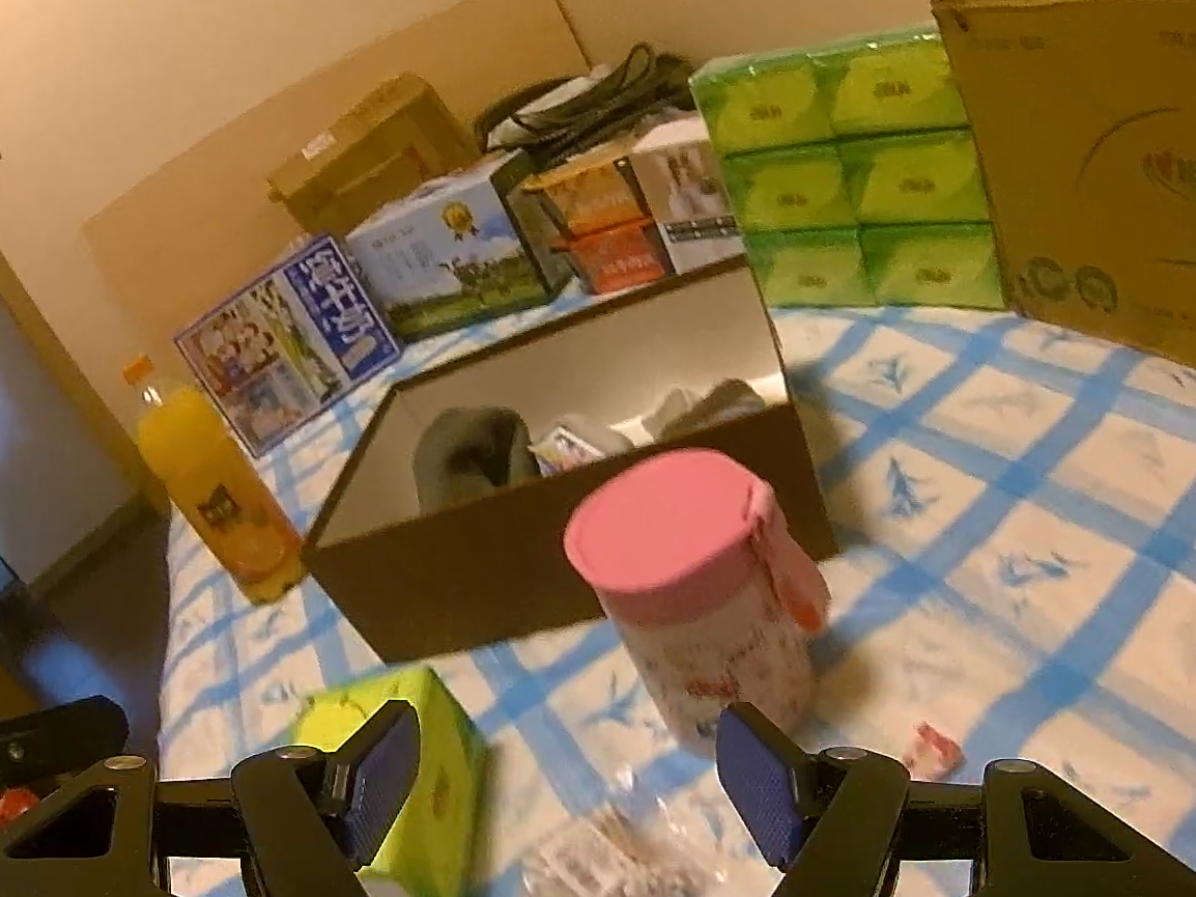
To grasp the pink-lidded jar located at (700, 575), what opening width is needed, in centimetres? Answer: 9.2 cm.
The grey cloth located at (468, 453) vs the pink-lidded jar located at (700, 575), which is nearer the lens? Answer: The pink-lidded jar.
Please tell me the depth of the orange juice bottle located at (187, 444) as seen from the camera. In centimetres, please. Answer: 65.7 cm.
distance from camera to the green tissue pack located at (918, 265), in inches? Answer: 24.1 in.
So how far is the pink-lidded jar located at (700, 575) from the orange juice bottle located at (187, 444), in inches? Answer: 21.2 in.
